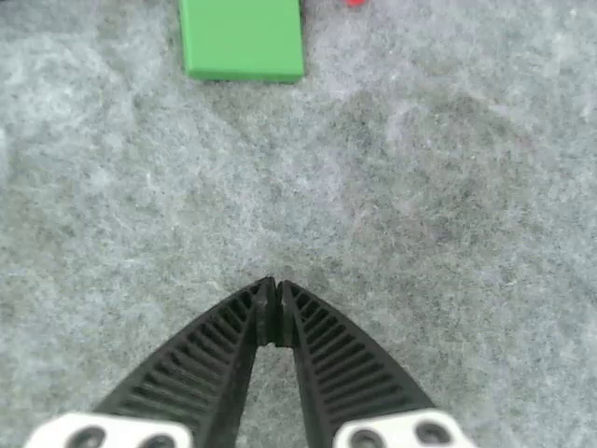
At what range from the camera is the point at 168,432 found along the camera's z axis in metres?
0.07

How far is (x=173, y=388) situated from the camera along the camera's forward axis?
0.08m

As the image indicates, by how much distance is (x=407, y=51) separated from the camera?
14.1 centimetres

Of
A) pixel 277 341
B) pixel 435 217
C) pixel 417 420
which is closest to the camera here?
pixel 417 420

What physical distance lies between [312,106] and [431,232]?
2.26 inches

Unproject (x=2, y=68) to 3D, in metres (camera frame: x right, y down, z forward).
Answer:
(-0.086, -0.044, 0.118)

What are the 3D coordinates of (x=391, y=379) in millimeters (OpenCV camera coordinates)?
(18, 33, 89)

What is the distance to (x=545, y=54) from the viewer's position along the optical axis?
0.499 feet

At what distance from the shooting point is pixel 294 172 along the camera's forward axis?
133 millimetres

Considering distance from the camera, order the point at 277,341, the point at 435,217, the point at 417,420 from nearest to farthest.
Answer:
1. the point at 417,420
2. the point at 277,341
3. the point at 435,217

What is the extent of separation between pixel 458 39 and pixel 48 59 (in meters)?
0.13

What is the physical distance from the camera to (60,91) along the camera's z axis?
0.395ft

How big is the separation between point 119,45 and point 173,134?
0.03 m

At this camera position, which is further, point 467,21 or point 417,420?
point 467,21

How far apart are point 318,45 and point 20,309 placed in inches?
4.62

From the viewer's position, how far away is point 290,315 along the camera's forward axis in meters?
0.11

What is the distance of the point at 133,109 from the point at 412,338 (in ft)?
0.37

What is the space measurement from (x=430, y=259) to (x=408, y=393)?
0.06 meters

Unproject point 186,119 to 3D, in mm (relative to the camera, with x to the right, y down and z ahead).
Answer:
(-37, -32, 127)

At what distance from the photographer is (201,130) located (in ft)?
0.42

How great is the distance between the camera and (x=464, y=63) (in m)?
0.14

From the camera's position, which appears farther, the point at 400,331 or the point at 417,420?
the point at 400,331
